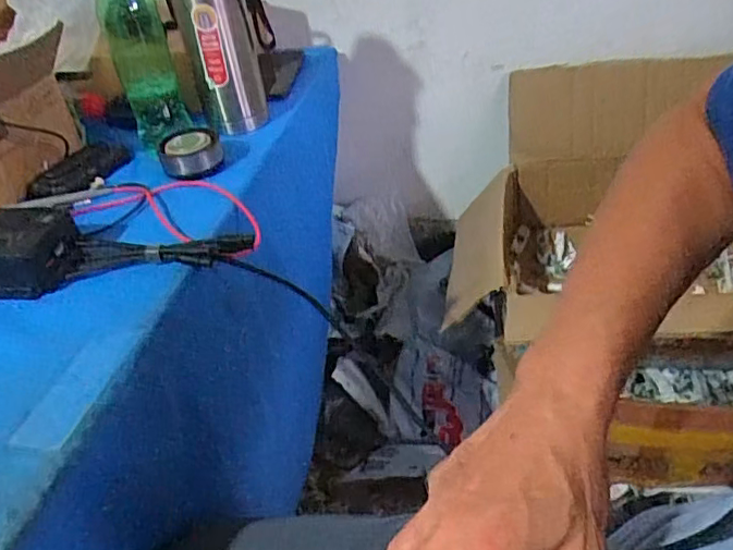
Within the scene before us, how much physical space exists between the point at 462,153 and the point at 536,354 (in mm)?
795

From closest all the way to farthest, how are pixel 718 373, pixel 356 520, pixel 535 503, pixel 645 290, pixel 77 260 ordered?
pixel 535 503 → pixel 645 290 → pixel 356 520 → pixel 77 260 → pixel 718 373

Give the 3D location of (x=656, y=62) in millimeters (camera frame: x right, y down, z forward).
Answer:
(425, -311, 889)

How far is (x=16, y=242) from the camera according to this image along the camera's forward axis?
542mm

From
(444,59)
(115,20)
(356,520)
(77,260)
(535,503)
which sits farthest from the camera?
(444,59)

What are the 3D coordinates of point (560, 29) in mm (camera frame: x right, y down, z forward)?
(287, -362, 899)

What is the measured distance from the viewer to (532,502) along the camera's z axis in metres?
0.290

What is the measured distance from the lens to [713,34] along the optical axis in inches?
33.71

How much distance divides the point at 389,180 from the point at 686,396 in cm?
57.4

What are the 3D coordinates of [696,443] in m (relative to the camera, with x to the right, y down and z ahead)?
(0.461, 0.235, 0.863)

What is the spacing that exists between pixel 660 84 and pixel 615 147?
10.9cm

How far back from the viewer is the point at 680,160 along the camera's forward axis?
354mm

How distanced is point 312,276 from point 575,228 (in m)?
0.451

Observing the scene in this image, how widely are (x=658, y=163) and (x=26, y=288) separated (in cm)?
50.4

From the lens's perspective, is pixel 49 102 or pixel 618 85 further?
pixel 618 85

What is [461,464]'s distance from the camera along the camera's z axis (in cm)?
32.6

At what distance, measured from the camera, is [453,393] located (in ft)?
3.456

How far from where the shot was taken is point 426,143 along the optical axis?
106.8 cm

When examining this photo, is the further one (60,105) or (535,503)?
(60,105)

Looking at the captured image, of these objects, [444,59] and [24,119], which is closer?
[24,119]

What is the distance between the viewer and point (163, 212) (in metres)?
0.620

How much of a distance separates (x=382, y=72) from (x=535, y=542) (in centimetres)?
81.2

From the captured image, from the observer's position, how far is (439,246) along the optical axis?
1.170 meters
